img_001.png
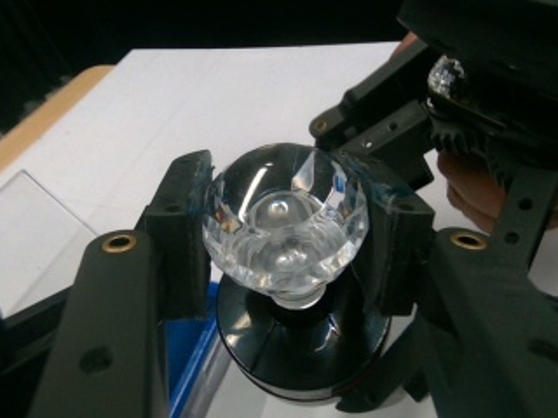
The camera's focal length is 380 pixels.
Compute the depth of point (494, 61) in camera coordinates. 0.094 m.
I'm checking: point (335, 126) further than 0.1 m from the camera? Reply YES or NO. YES.
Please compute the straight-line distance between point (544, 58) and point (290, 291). 0.072 m.
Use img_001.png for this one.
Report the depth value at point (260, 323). 0.104 m.
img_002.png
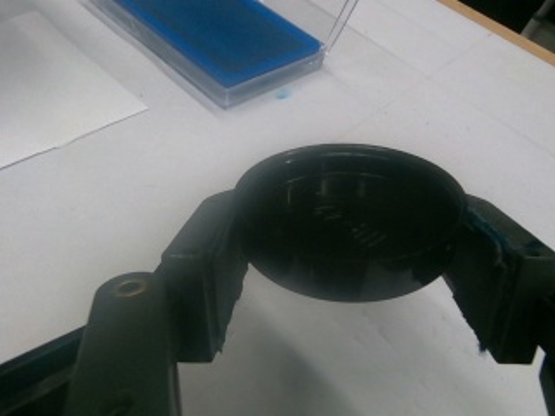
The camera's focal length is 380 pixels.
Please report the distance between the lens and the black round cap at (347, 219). 0.091 m.
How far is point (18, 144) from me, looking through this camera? 0.176 m.
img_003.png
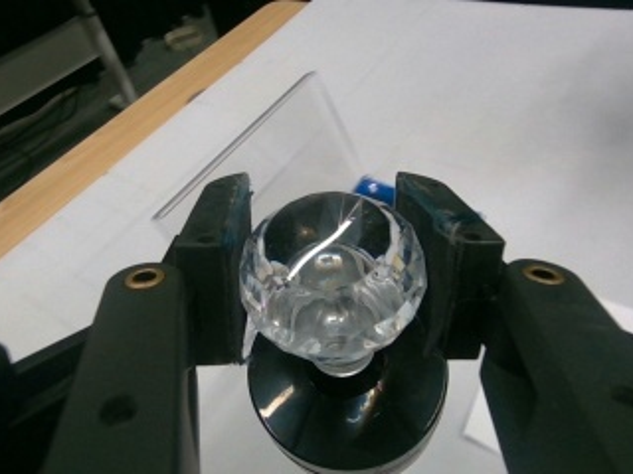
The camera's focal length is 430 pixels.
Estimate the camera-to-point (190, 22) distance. 2.178 m.
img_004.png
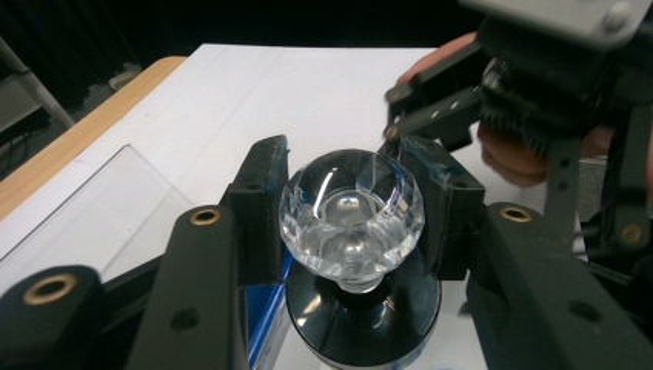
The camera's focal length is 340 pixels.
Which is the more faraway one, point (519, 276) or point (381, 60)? Point (381, 60).
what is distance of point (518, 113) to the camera 0.153 m.
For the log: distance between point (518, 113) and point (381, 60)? 0.318 m.
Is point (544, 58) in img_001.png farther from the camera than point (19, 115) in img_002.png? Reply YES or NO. NO.
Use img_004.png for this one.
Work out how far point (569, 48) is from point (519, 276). 0.107 m.
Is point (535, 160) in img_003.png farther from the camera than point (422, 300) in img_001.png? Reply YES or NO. YES.
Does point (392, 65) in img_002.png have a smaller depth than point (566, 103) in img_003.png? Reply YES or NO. YES.
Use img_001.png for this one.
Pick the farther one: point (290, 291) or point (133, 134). Point (133, 134).
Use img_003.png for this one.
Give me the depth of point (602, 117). 0.344 m.
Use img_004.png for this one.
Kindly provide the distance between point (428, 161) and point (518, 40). 0.084 m.
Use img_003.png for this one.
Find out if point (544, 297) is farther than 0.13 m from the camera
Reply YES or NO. NO.
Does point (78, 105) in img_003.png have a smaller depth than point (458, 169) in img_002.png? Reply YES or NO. NO.
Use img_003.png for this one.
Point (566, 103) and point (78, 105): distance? 1.924 m.
